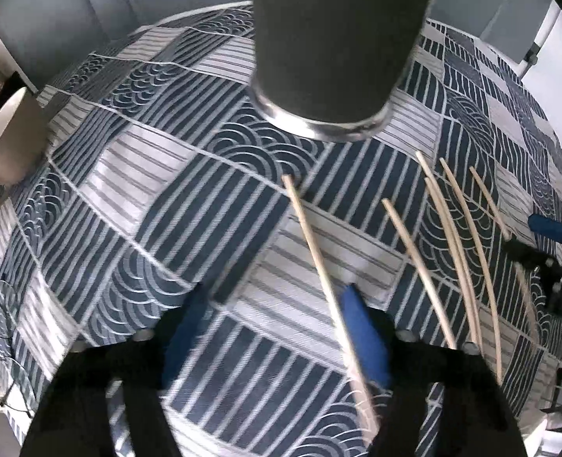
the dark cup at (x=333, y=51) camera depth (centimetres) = 9.4
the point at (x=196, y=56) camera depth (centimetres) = 18.5
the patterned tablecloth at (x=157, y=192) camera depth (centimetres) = 13.9
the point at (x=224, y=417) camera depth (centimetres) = 10.0
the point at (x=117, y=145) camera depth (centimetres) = 15.0
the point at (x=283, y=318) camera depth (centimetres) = 11.9
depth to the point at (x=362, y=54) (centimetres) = 9.4
